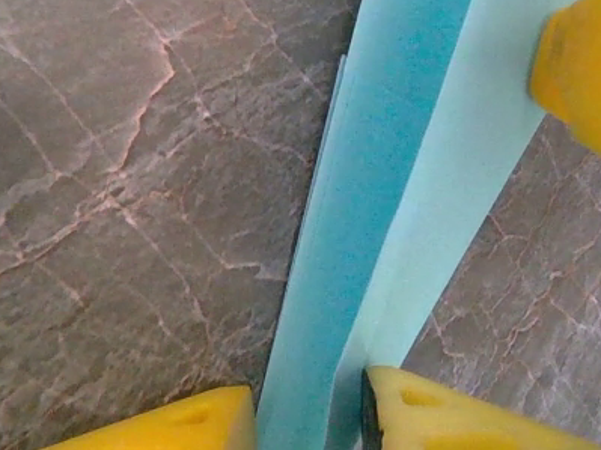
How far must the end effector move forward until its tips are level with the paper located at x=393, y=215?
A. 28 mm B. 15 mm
B.
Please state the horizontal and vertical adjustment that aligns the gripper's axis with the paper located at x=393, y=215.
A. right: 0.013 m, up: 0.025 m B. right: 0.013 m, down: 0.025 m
A.
